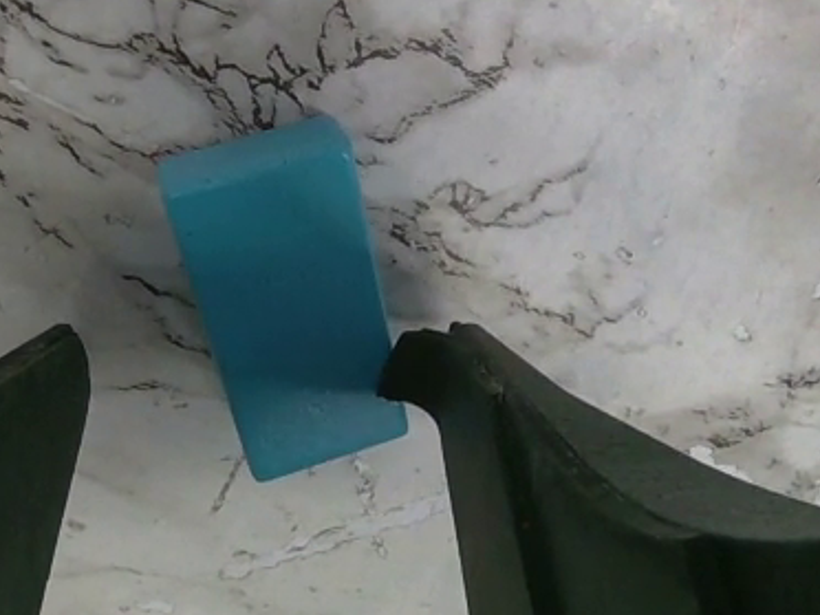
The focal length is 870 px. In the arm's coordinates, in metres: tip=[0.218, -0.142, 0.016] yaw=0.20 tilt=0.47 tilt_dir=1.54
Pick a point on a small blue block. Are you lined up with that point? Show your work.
Small blue block: at (263, 206)
Spot straight below the gripper: (257, 337)
Gap right in the image: about 0.000 m
Gap up in the image: about 0.027 m
Image right, in the arm's axes = (cos(yaw), sin(yaw)) = (cos(0.20), sin(0.20)) = (0.980, 0.199)
Image up, in the arm's axes = (-sin(yaw), cos(yaw)) = (-0.199, 0.980)
Move = gap right * image right + gap up * image up = 0.000 * (0.980, 0.199) + 0.027 * (-0.199, 0.980) = (-0.005, 0.026) m
Goal = tip + move = (0.218, -0.142) + (-0.005, 0.026) = (0.213, -0.116) m
Length of the move = sqrt((-0.005)^2 + 0.026^2) = 0.026 m
Lined up (within 0.02 m)? 0.026 >= 0.02, so no
